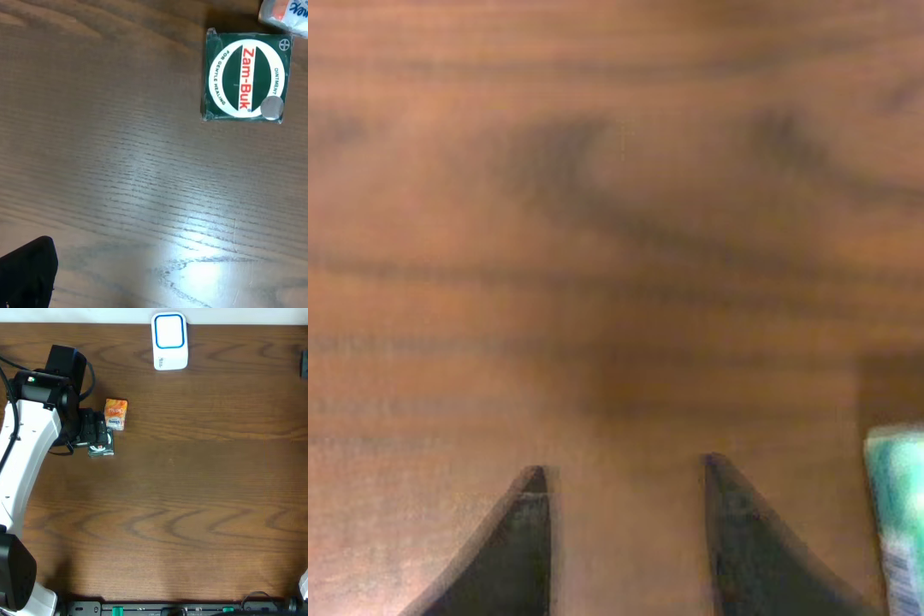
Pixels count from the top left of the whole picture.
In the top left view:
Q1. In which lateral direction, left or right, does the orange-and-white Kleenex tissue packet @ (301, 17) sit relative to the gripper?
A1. right

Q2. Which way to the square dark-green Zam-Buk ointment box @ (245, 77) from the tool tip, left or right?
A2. right

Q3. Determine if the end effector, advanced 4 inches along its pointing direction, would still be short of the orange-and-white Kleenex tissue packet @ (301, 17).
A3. yep

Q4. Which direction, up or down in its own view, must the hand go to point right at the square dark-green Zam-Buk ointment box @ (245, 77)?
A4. up

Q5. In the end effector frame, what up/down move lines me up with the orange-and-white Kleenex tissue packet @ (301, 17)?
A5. up 3 inches

